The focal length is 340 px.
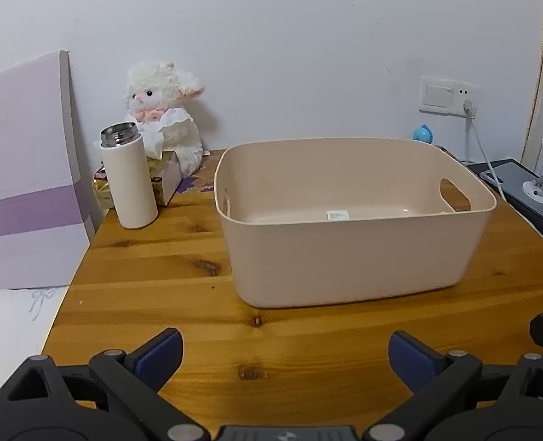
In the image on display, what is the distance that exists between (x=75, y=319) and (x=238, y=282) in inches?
8.30

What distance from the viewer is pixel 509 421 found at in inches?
1.93

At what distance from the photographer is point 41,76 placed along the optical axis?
55.9 centimetres

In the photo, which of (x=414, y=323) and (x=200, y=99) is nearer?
(x=414, y=323)

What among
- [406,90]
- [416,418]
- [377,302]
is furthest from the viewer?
[406,90]

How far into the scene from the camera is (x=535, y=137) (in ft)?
2.548

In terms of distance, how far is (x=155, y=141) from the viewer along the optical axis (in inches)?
21.45

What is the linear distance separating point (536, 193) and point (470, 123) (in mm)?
251

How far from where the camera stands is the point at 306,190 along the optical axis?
0.484 m

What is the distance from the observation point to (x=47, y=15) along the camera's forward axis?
52.6 cm

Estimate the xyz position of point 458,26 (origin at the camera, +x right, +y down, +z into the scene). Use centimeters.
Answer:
(43.0, -47.0, 62.7)

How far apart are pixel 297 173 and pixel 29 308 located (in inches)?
28.71

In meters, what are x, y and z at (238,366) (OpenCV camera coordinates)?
(-0.032, 0.136, 0.298)

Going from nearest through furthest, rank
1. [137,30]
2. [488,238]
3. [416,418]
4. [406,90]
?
[416,418] → [488,238] → [137,30] → [406,90]

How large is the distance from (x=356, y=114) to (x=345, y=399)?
0.638 metres

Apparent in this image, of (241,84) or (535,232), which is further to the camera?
(241,84)

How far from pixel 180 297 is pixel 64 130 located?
0.490 m

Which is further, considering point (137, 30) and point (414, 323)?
point (137, 30)

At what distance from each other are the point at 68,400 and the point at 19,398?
0.063 feet

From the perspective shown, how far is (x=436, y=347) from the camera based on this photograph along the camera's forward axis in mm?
301

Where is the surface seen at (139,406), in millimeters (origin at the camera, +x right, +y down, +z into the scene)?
(-30, 41, 65)

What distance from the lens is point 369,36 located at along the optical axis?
0.644m

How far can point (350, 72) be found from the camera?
2.259ft
